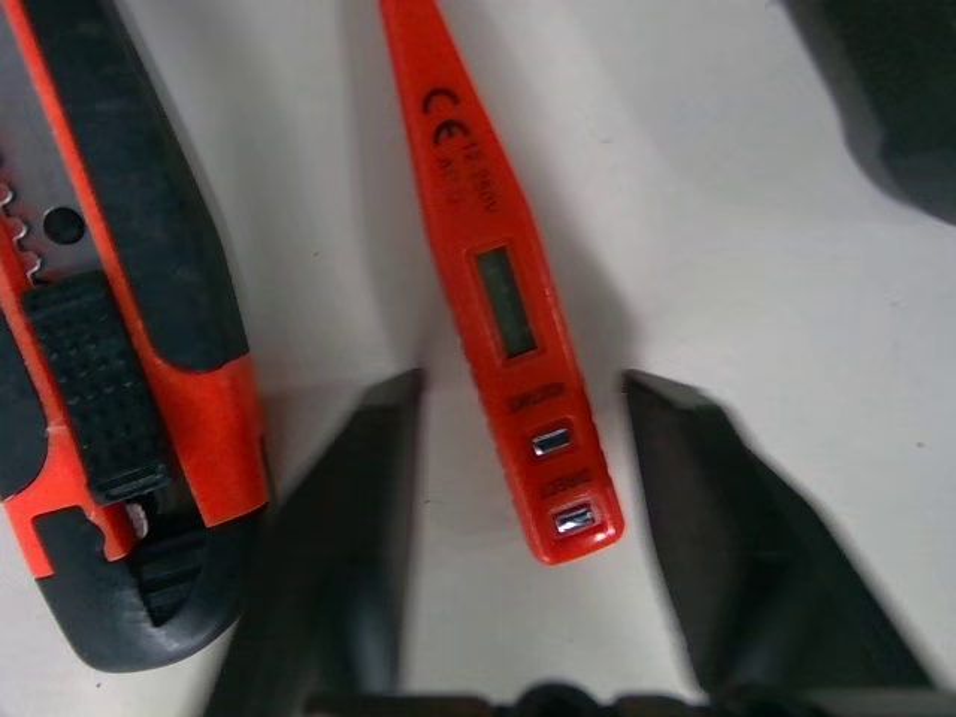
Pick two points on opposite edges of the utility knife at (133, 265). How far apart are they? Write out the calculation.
Physical size ≈ 9.4 cm
Endpoints: (133, 48), (133, 669)
Apparent size = 669 − 48 = 621 px
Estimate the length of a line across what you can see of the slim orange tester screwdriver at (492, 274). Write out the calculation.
Physical size ≈ 1.7 cm
Endpoints: (445, 290), (546, 257)
Apparent size = √((546 − 445)² + (290 − 257)²) = 106 px
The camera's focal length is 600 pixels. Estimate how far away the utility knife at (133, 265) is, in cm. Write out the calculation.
Depth = focal length × physical size / apparent size = 600 × 9.4 / 621 = 9.1 cm
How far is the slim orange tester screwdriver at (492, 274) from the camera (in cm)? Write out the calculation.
Depth = focal length × physical size / apparent size = 600 × 1.7 / 106 = 9.6 cm
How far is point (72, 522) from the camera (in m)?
0.086
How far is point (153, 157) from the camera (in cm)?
8.4
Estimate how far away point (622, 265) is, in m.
0.105
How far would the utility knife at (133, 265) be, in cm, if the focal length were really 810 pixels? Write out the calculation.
Depth = focal length × physical size / apparent size = 810 × 9.4 / 621 = 12.3 cm
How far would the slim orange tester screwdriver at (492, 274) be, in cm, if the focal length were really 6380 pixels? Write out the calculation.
Depth = focal length × physical size / apparent size = 6380 × 1.7 / 106 = 102.3 cm
